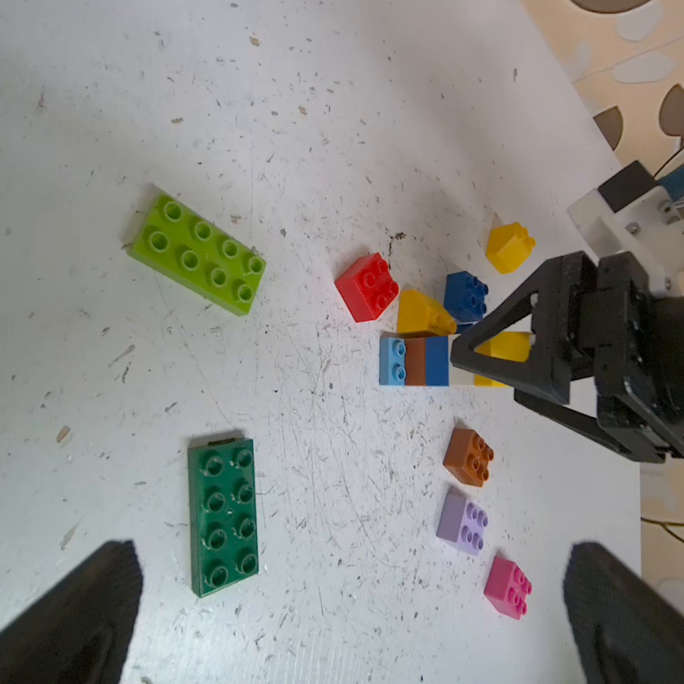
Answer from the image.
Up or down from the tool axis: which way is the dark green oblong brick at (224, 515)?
You'd move down.
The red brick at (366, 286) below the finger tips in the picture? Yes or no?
No.
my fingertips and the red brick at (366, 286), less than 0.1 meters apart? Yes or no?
no
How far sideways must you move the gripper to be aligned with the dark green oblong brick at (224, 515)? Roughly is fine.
It comes to 0.06 meters to the left.
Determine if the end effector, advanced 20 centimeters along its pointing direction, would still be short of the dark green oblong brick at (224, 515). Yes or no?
no
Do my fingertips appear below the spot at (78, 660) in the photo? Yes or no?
No.
